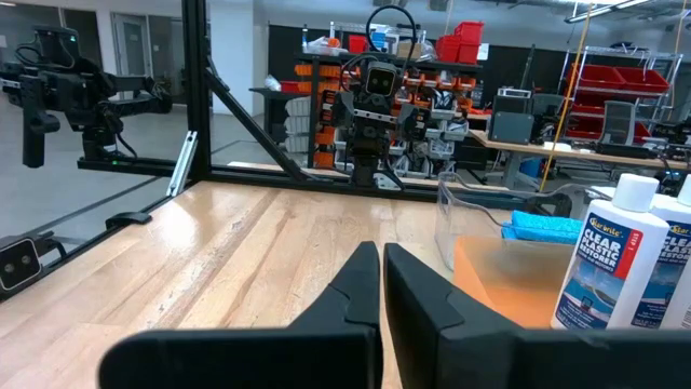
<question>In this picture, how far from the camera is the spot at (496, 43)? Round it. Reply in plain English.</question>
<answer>From the viewpoint of this photo, the spot at (496, 43) is 145 in away.</answer>
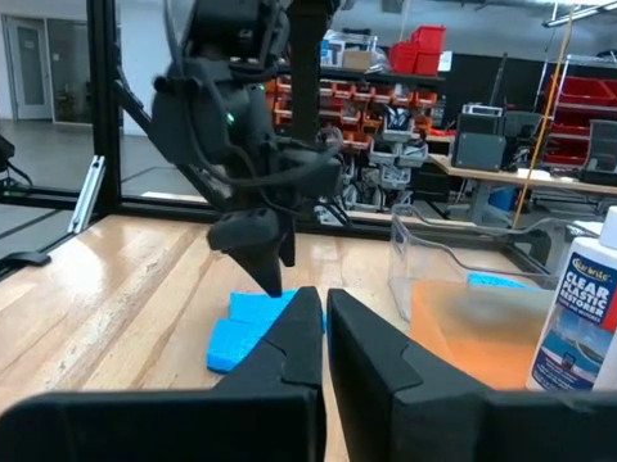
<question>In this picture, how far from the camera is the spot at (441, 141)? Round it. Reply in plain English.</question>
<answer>From the viewpoint of this photo, the spot at (441, 141) is 100 in away.</answer>
